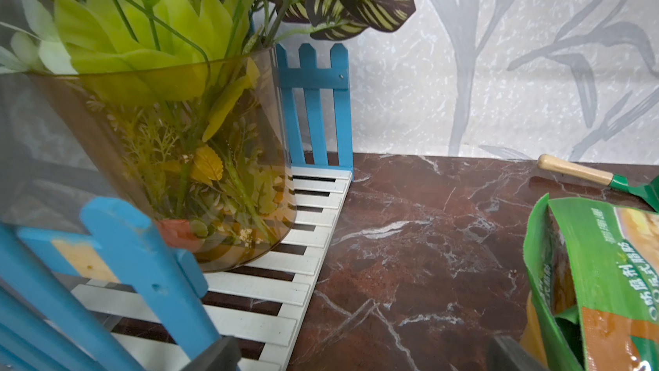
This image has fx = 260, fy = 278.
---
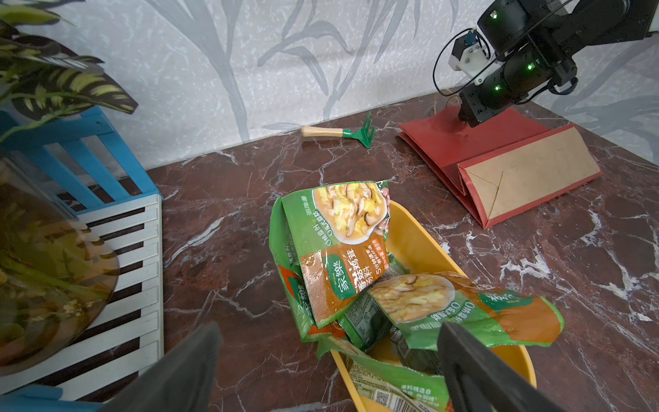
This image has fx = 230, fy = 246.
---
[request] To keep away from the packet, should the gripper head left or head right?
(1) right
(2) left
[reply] (2)
